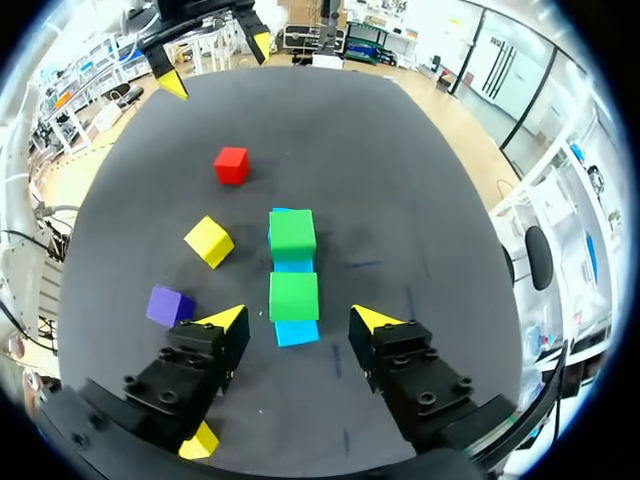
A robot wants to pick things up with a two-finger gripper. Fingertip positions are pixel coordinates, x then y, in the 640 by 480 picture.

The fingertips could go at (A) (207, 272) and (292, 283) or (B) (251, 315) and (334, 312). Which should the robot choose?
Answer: B

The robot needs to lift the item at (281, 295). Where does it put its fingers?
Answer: [[258, 301], [326, 303]]

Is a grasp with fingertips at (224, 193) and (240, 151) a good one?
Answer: Yes

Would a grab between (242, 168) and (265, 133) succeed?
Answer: No

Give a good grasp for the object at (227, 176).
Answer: [[214, 169], [255, 172]]

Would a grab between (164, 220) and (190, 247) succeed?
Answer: No

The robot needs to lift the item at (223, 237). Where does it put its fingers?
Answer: [[182, 255], [231, 221]]

